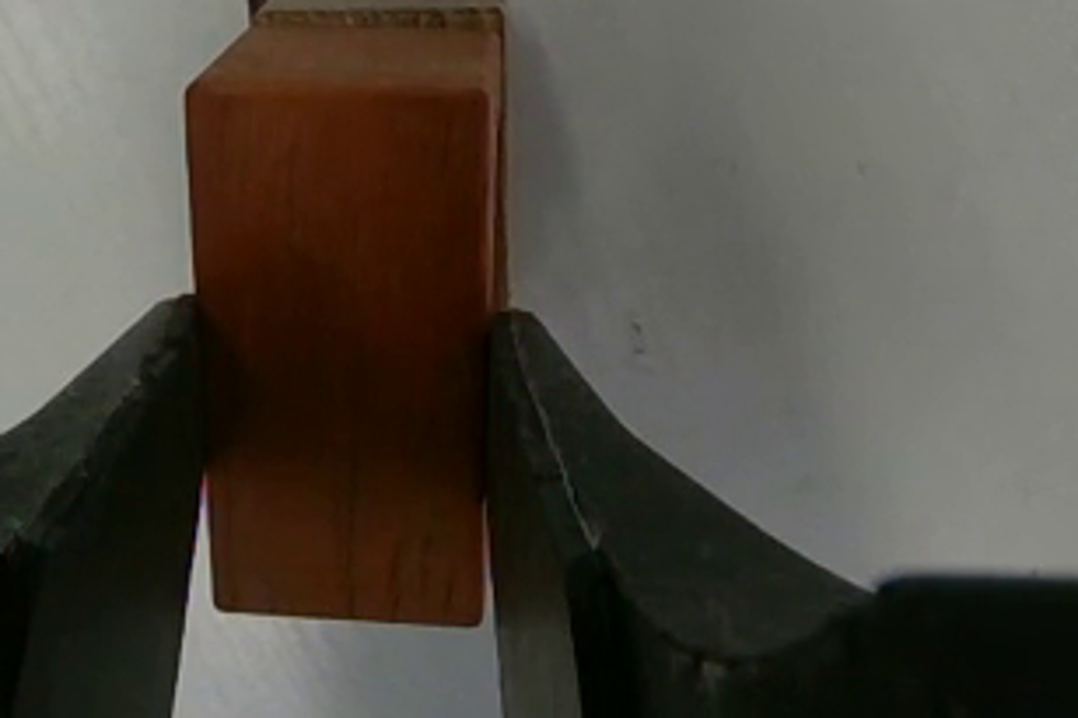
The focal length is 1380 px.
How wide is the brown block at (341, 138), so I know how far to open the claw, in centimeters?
2.8 centimeters.
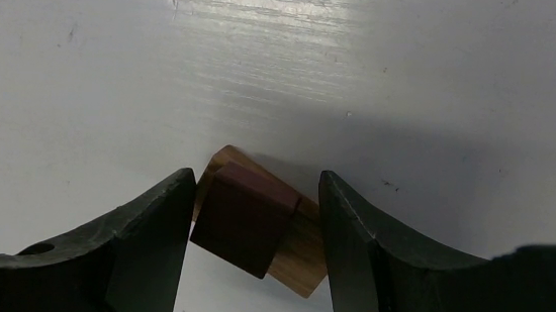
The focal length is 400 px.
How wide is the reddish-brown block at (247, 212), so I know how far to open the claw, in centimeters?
2.9 centimeters.
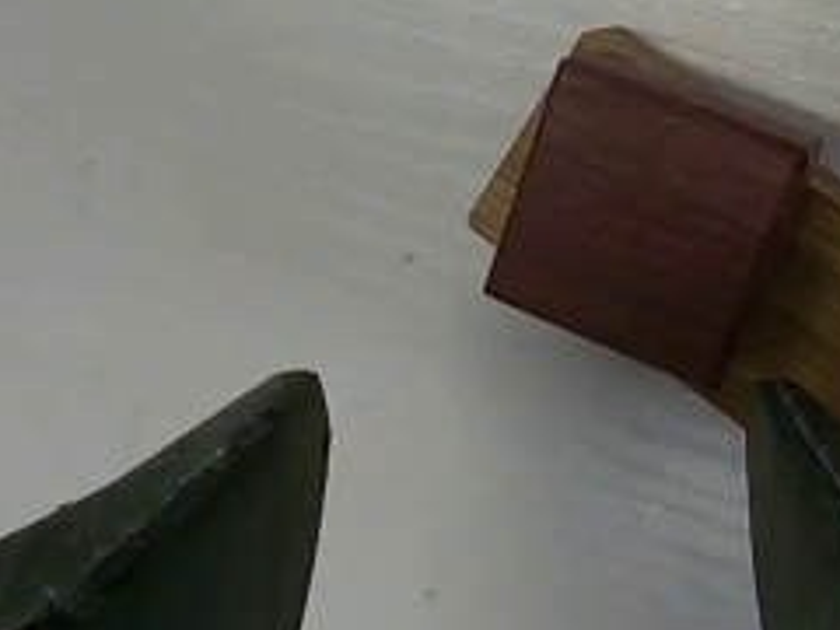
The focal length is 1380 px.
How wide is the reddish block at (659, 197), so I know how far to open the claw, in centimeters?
2.9 centimeters.
